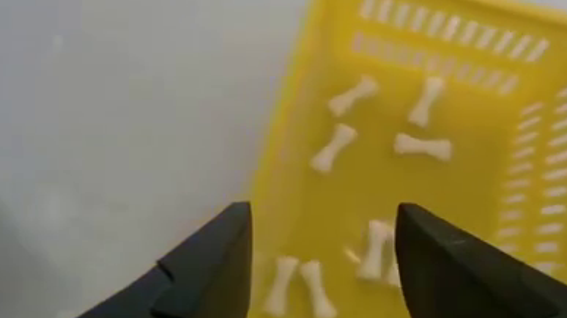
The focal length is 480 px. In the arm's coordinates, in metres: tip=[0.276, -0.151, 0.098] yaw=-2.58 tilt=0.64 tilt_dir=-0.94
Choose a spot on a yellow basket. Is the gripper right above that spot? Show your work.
Yellow basket: at (454, 167)
Going straight down, the gripper lands at: (327, 255)
Error right in the image: about 0.058 m
Error up in the image: about 0.038 m
Image right, in the arm's axes = (cos(yaw), sin(yaw)) = (cos(-2.58), sin(-2.58)) = (-0.846, -0.533)
Image up, in the arm's axes = (-sin(yaw), cos(yaw)) = (0.533, -0.846)
Move = error right * image right + error up * image up = 0.058 * (-0.846, -0.533) + 0.038 * (0.533, -0.846) = (-0.029, -0.063) m
New position = tip + move = (0.276, -0.151) + (-0.029, -0.063) = (0.247, -0.214) m
Distance to move = sqrt((-0.029)^2 + (-0.063)^2) = 0.069 m
Lined up (within 0.02 m)? 0.069 >= 0.02, so no
